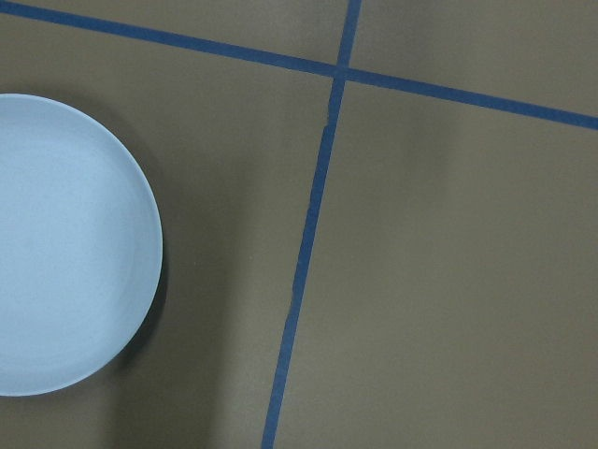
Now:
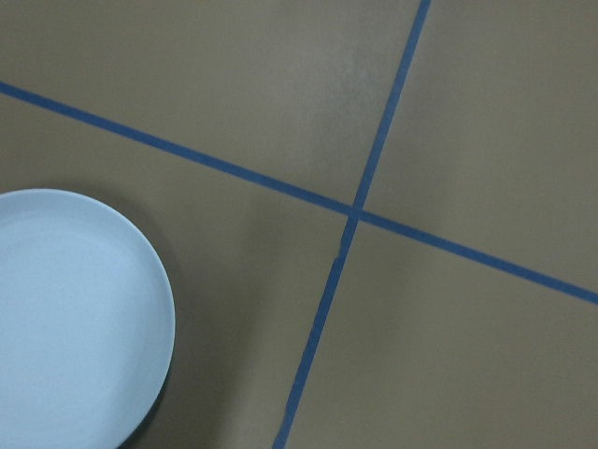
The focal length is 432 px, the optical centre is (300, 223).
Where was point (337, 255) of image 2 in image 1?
[326, 124]
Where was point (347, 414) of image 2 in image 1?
[357, 287]
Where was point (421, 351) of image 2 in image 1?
[429, 213]
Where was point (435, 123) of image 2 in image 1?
out of view
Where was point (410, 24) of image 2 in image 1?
out of view
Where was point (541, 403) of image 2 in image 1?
[563, 250]
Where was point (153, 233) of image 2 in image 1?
[122, 128]
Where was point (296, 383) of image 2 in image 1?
[300, 263]
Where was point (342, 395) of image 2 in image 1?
[349, 268]
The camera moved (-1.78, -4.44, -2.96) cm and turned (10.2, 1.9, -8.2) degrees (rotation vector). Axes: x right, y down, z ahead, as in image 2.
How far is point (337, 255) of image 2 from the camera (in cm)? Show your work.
In image 1: (326, 124)
Lens distortion: small
Corrected for the turn = (326, 124) rotated by (-10.2, -1.9, 8.2) degrees = (319, 206)
Disparity in y = 206 − 255 = -49 px
Pixels from centre = 206 − 223 = -17 px
Depth = (focal length × move down − pixels from centre × move ahead) ÷ disparity = (432 × (-4.44) − (-17) × (-2.96)) ÷ (-49) = (-1918.08 − 50.32) ÷ (-49) = -1968.4 ÷ (-49) = 40.2 cm
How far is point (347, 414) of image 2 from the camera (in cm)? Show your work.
In image 1: (357, 287)
Lens distortion: small
Corrected for the turn = (357, 287) rotated by (-10.2, -1.9, 8.2) degrees = (329, 375)
Disparity in y = 375 − 414 = -39 px
Pixels from centre = 375 − 223 = 152 px
Depth = (focal length × move down − pixels from centre × move ahead) ÷ disparity = (432 × (-4.44) − 152 × (-2.96)) ÷ (-39) = (-1918.08 − (-449.92)) ÷ (-39) = -1468.16 ÷ (-39) = 37.6 cm
